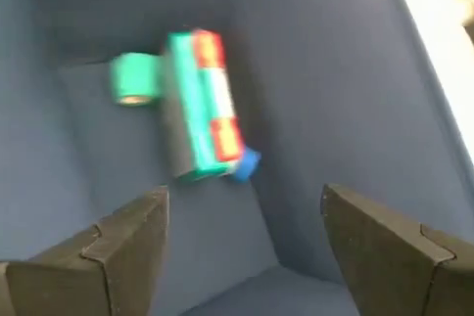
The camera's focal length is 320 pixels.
### To push the teal roll off the farther of the photo's left and right edges, which side of it do I poke, left or right?
Left

### Suppose a robot must pull the teal roll, not push it, so it ends up further off-centre in the image. Which side of the teal roll should the gripper hold, right or left?
Left

